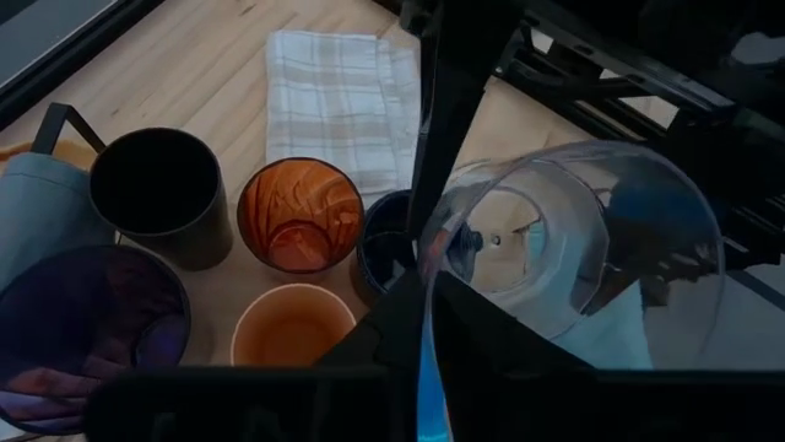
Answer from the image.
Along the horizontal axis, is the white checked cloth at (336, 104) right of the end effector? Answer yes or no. no
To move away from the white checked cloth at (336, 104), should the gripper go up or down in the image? down
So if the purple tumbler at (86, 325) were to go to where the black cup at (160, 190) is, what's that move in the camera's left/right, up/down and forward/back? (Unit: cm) right 2.4 centimetres, up 9.1 centimetres and forward 4.1 centimetres
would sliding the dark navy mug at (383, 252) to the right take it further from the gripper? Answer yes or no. no
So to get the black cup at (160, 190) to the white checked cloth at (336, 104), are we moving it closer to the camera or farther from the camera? farther
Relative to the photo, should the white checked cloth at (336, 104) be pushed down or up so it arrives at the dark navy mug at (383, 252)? down
